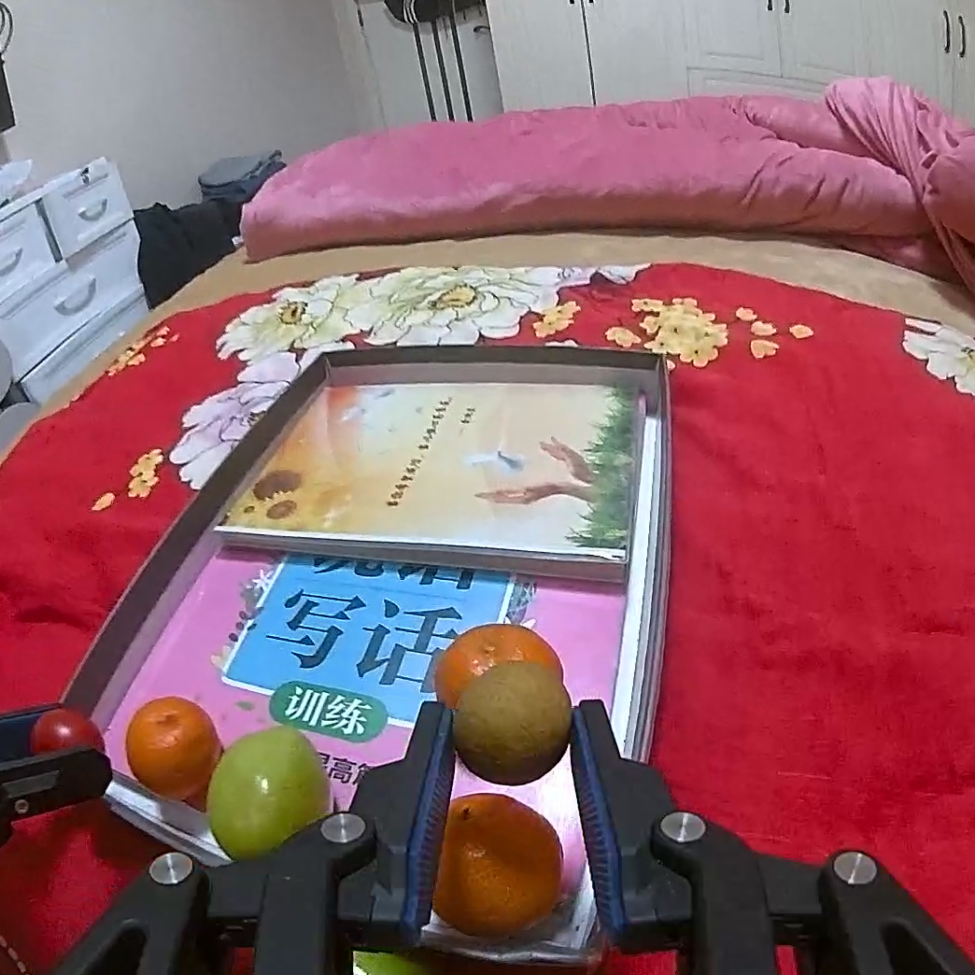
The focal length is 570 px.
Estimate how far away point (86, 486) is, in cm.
32.8
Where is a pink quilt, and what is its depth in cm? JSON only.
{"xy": [903, 180], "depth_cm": 45.0}
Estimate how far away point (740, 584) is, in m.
0.221
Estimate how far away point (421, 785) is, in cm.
8.8
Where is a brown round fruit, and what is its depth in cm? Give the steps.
Position in the image: (514, 715)
Opposite edges: (507, 785), (517, 662)
Size in pixels = √((517 − 507)² + (785 − 662)²) = 123 px
Real size ≈ 2.6 cm
Depth = focal length × real size ÷ size in pixels = 570 × 2.6 ÷ 123 = 12.0 cm
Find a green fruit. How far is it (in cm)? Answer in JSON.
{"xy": [270, 787], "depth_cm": 15.1}
